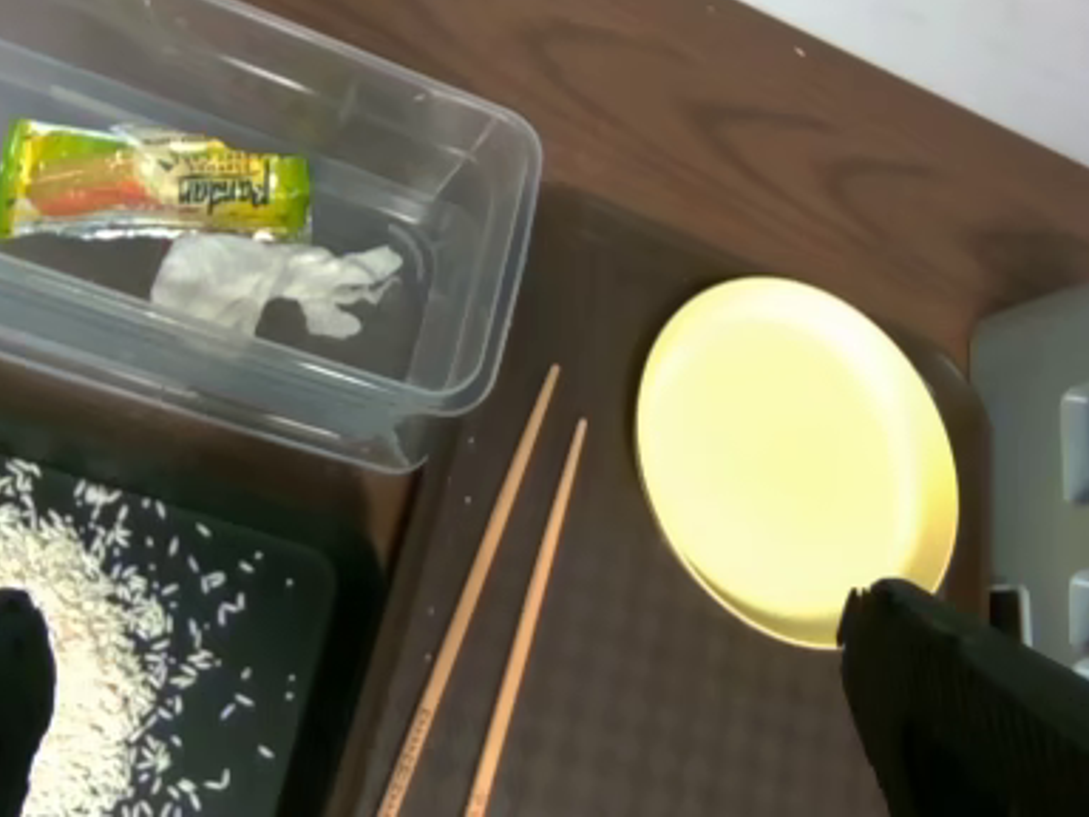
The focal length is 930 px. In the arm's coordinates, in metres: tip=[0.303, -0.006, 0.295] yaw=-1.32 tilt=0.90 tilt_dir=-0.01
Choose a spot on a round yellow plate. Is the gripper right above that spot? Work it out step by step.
Round yellow plate: pixel (789, 429)
Where the gripper would land: (195, 676)
Error right in the picture ≈ 0.288 m
Error up in the picture ≈ 0.124 m
Picture right, in the arm's axes = (cos(yaw), sin(yaw)) = (cos(-1.32), sin(-1.32)) = (0.248, -0.969)
Picture up, in the arm's axes = (-sin(yaw), cos(yaw)) = (0.969, 0.248)
Move = error right × picture right + error up × picture up = 0.288 × (0.248, -0.969) + 0.124 × (0.969, 0.248) = (0.192, -0.248) m
Goal = tip + move = (0.303, -0.006) + (0.192, -0.248) = (0.495, -0.254) m
Length of the move = √(0.192² + (-0.248)²) = 0.314 m
Lined up (within 0.02 m)? 0.314 ≥ 0.02, so no
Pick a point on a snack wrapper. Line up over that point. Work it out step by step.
Snack wrapper: pixel (134, 180)
Where the gripper would land: (195, 676)
Error right in the picture ≈ -0.050 m
Error up in the picture ≈ 0.205 m
Picture right, in the arm's axes = (cos(yaw), sin(yaw)) = (cos(-1.32), sin(-1.32)) = (0.248, -0.969)
Picture up, in the arm's axes = (-sin(yaw), cos(yaw)) = (0.969, 0.248)
Move = error right × picture right + error up × picture up = -0.050 × (0.248, -0.969) + 0.205 × (0.969, 0.248) = (0.186, 0.099) m
Goal = tip + move = (0.303, -0.006) + (0.186, 0.099) = (0.489, 0.093) m
Length of the move = √(0.186² + 0.099²) = 0.211 m
Lined up before moving (within 0.02 m)? 0.211 ≥ 0.02, so no
